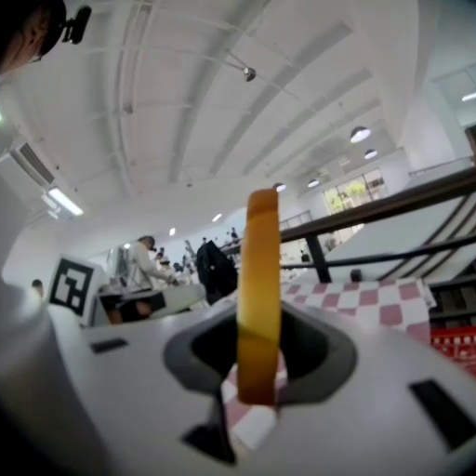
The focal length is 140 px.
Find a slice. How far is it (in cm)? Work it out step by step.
Location: (261, 287)
Opposite edges: (238, 296), (280, 297)
Size in pixels = sqrt((280 - 238)^2 + (297 - 296)^2) = 42 px
True size: about 2.3 cm
Depth = focal length * true size / size in pixels = 140 * 2.3 / 42 = 7.7 cm
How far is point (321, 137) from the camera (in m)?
4.040
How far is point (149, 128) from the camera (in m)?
1.873
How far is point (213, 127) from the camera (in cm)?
278.2
